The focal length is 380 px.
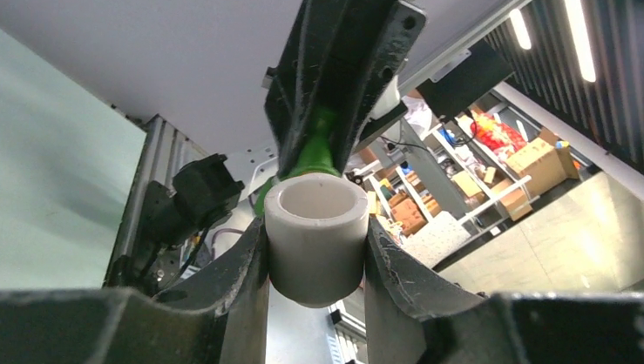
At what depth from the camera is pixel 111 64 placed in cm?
70.0

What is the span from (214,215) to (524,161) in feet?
13.708

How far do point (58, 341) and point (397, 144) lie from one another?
39.93 inches

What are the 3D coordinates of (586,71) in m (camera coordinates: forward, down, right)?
(3.294, -0.990, 2.372)

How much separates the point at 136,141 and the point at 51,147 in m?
0.171

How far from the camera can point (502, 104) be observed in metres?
4.612

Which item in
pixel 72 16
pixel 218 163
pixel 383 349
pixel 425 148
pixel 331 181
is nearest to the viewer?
pixel 383 349

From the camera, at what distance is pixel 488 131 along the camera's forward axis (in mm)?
4462

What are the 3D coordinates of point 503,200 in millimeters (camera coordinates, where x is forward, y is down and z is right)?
(4126, 209, 2014)

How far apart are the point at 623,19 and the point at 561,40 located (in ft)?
2.548

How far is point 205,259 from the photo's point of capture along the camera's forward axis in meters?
0.617

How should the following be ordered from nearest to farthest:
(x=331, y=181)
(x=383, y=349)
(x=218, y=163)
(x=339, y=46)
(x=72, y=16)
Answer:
(x=383, y=349) < (x=331, y=181) < (x=339, y=46) < (x=218, y=163) < (x=72, y=16)

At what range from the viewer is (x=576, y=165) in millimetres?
3922

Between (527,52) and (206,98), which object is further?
(527,52)

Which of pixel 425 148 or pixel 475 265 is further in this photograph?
pixel 475 265

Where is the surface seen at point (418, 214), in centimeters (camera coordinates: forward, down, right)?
(448.8, 39.2, 116.1)

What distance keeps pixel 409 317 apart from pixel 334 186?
0.070m

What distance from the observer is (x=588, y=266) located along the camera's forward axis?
4.009 metres

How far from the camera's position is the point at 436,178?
1039 mm

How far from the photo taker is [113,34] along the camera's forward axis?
66.9 centimetres

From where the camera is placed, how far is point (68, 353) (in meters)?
0.031

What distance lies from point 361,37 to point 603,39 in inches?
143.17

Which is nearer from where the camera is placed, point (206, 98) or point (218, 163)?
point (218, 163)
